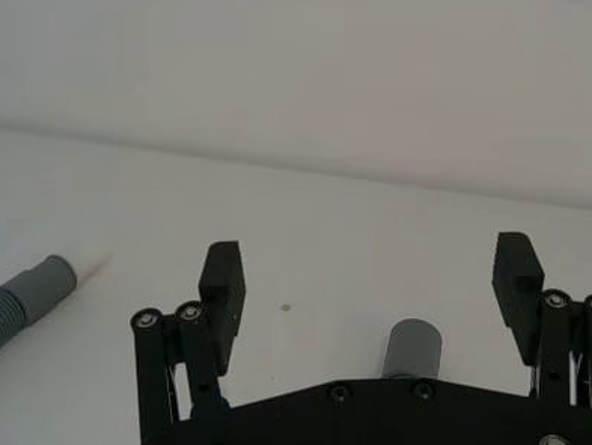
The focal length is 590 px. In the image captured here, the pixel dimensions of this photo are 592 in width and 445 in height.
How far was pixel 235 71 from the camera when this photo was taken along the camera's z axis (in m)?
0.414

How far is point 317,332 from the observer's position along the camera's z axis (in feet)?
1.042

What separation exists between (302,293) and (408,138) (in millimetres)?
149

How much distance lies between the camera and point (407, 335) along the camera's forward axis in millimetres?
292

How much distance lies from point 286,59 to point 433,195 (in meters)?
0.142

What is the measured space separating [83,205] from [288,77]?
16.0cm

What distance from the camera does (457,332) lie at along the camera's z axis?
318mm

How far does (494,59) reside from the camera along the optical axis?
1.209 ft

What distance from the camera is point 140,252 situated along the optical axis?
1.185 feet

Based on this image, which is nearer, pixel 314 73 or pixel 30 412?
pixel 30 412

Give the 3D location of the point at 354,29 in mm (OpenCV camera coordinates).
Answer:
(38, -126, 378)

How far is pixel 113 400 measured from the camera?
28.1 cm

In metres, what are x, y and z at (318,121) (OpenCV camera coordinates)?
(0.017, -0.073, 0.425)

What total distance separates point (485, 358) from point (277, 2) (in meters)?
0.250

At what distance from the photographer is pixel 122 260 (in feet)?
1.169

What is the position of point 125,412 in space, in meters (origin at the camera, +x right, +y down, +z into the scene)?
(-0.075, 0.083, 0.275)

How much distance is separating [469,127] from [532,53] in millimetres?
66

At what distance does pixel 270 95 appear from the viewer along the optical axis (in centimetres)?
42.0

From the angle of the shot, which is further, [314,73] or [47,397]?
[314,73]

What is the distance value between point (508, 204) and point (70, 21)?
335 millimetres

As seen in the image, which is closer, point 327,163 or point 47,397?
point 47,397
